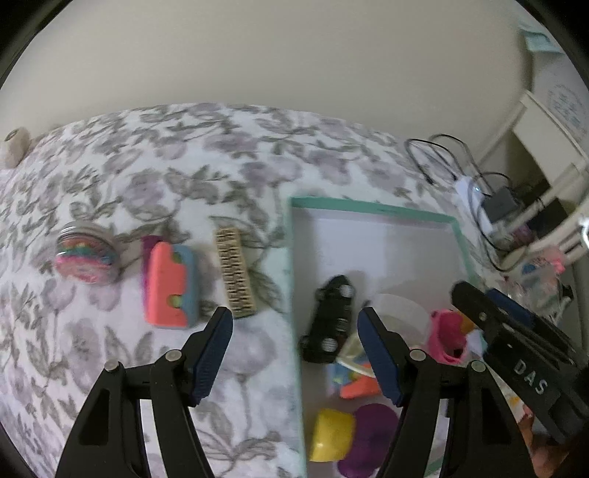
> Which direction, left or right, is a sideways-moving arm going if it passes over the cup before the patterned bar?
Left
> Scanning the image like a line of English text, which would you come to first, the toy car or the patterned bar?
The patterned bar
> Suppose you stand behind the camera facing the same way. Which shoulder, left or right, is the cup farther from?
Left
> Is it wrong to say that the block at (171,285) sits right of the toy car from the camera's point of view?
Yes
